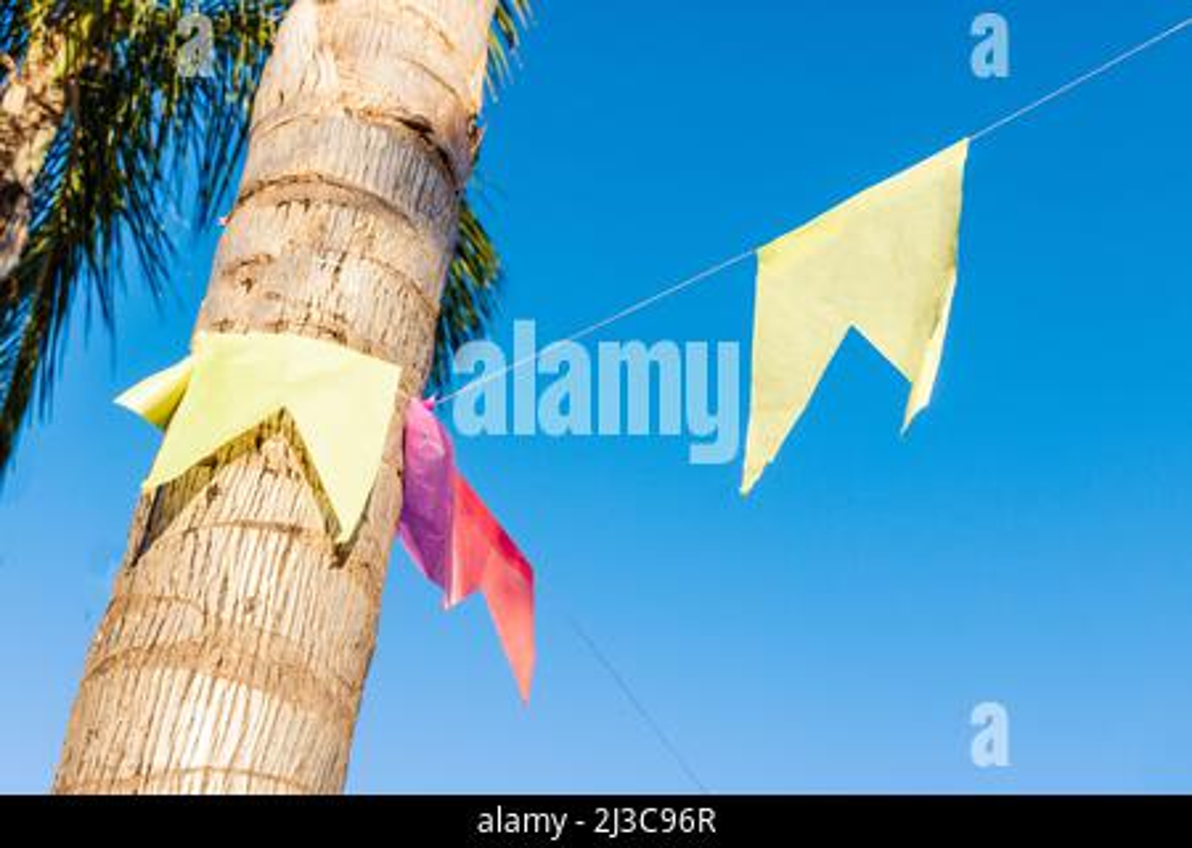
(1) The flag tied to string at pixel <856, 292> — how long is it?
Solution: I'd put the flag tied to string at pixel <856, 292> at 0.31 m.
